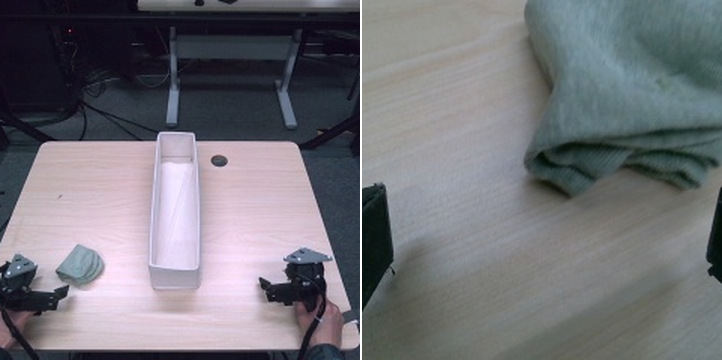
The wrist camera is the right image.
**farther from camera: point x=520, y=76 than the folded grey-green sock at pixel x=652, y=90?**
yes

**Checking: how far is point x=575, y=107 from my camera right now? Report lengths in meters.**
I'd say 0.096m.

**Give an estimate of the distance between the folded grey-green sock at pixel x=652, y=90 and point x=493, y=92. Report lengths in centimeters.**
Roughly 6.4cm in a straight line.

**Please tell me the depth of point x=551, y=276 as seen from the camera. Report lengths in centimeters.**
10.5cm from the camera.

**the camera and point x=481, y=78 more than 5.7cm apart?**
yes

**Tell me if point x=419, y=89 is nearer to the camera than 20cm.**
yes

